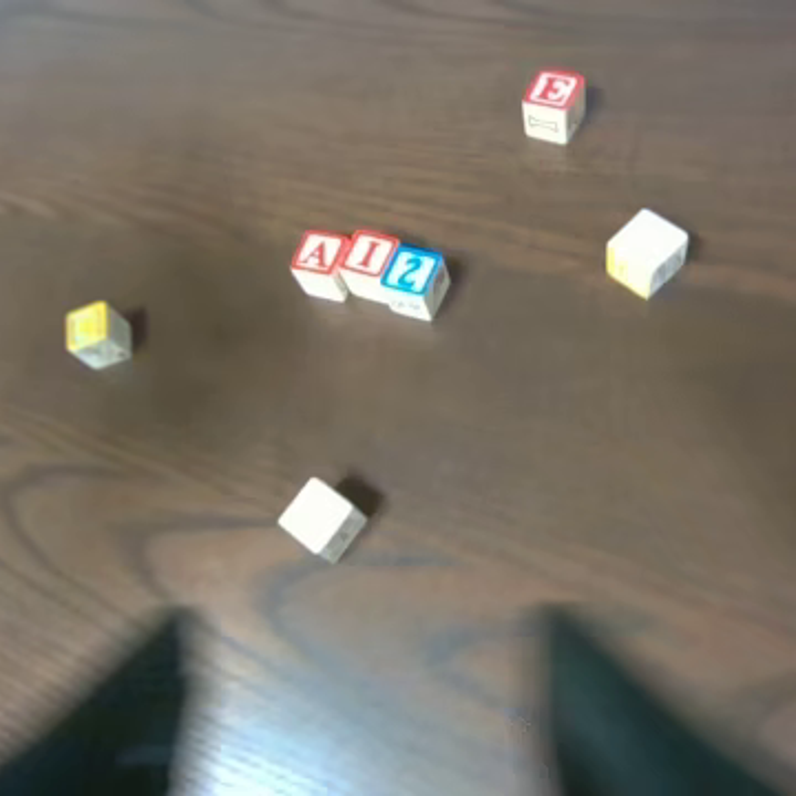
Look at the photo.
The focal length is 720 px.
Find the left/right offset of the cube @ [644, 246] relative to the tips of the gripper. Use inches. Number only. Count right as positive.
6.0

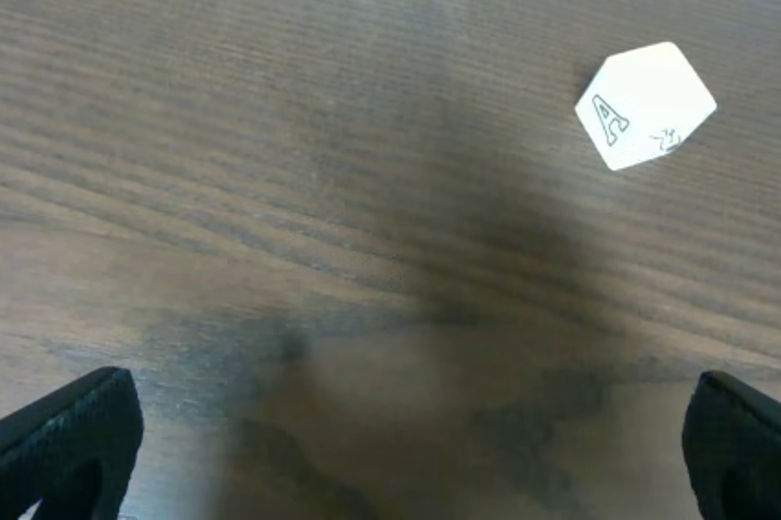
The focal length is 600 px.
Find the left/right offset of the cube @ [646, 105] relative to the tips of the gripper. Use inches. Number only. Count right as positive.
3.1

